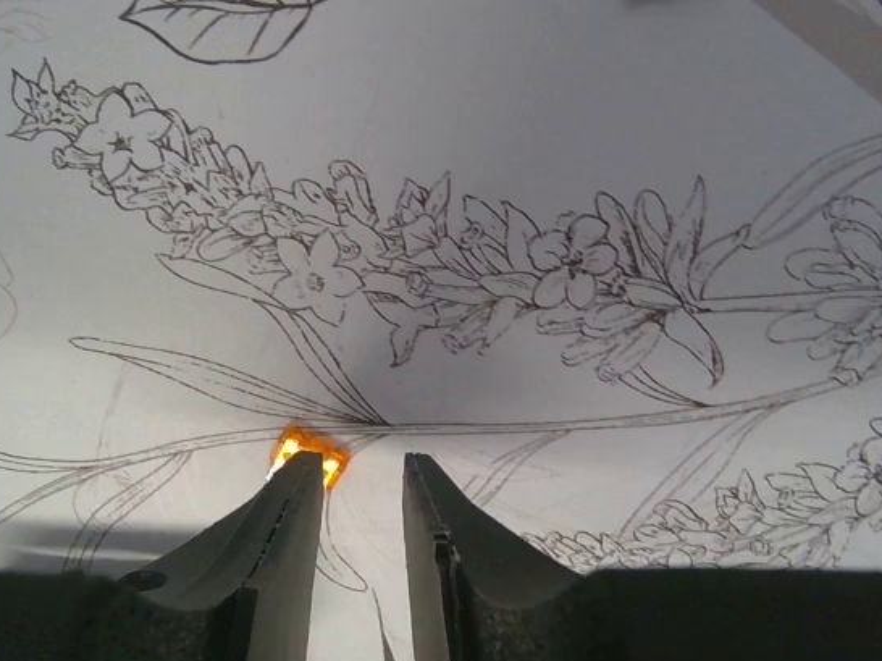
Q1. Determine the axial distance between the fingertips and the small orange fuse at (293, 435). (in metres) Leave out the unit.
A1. 0.017

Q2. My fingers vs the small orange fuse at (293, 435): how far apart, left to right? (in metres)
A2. 0.015 to the left

